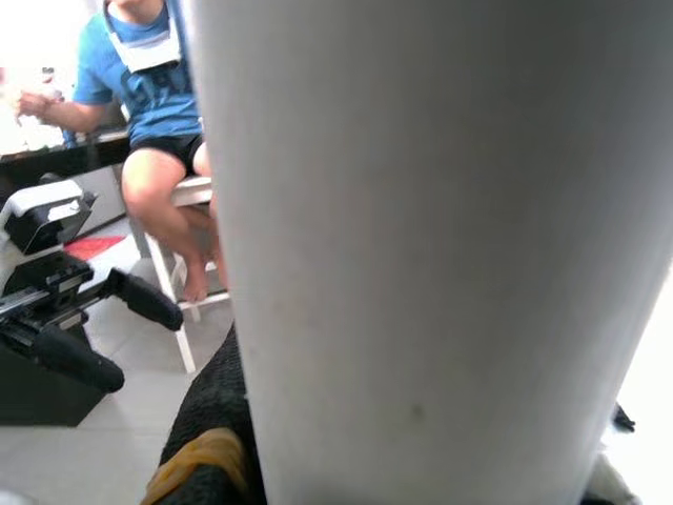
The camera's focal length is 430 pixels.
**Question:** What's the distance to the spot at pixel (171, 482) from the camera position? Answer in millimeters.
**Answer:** 60 millimeters, roughly.

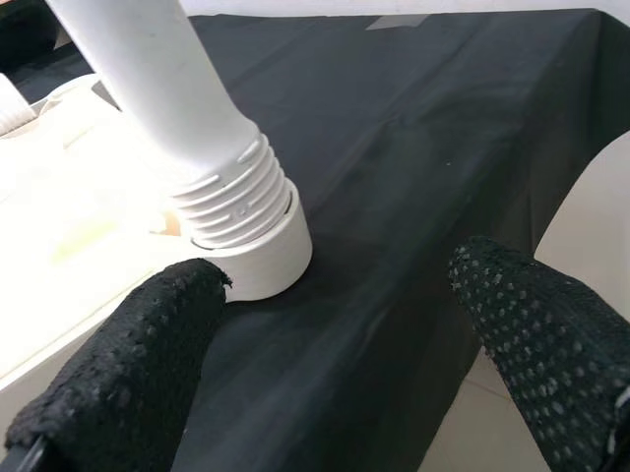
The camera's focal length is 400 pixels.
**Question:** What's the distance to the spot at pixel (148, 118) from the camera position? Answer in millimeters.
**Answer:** 161 millimeters, roughly.

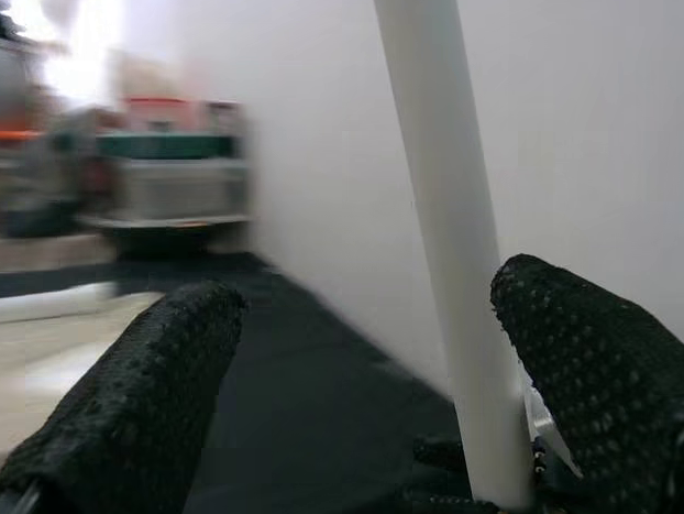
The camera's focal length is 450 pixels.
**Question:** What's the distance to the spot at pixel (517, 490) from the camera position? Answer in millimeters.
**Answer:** 193 millimeters, roughly.

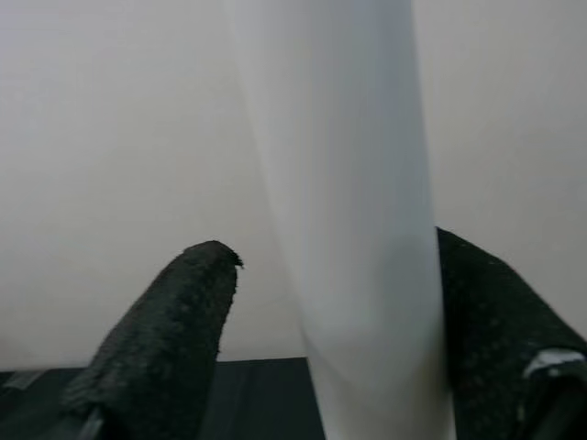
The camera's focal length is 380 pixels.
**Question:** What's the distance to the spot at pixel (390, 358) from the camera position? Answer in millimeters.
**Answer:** 67 millimeters, roughly.

